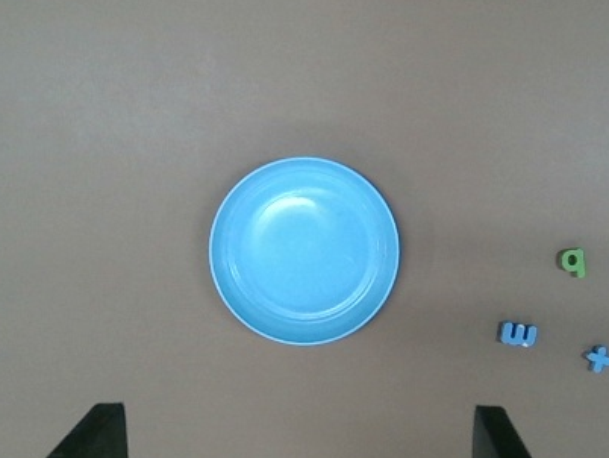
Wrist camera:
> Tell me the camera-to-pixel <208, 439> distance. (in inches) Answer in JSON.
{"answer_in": 26.4}
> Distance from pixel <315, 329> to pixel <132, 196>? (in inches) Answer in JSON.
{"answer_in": 9.6}
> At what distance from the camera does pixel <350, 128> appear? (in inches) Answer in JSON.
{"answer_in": 24.7}
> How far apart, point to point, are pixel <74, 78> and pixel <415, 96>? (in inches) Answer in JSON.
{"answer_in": 14.3}
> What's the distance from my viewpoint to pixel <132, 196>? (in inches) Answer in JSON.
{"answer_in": 25.4}
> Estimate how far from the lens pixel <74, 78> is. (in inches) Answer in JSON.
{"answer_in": 25.0}
